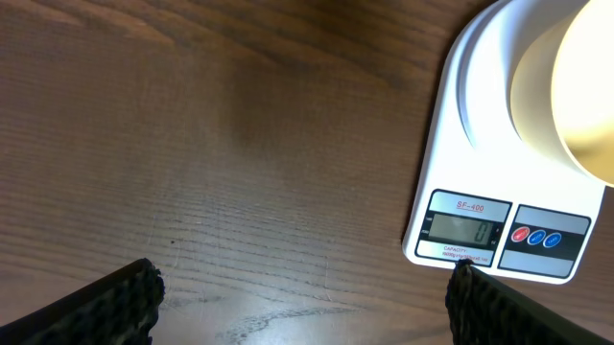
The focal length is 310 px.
Where do I need to move, side to side and up and down, to be pointing at the pale yellow bowl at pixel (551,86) in inches? A rough figure will do. Use a full sentence.
Answer: Relative to where the gripper currently aims, the pale yellow bowl lies 5 inches to the right and 2 inches up.
What's the distance from the claw tips to the red button in inches? A rough figure will do. Use a full sentence.
Answer: The red button is located 9 inches from the end effector's fingertips.
Say whether the white scale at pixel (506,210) is less than 20 inches from the pincer tips. (Y/N)
Answer: Y
Which way is the display from the fingertips, left or right, and how far in inches? A rough figure will do. Use a full sentence.
Answer: The lateral shift required before the jaws line up with the display is 5 inches to the right.
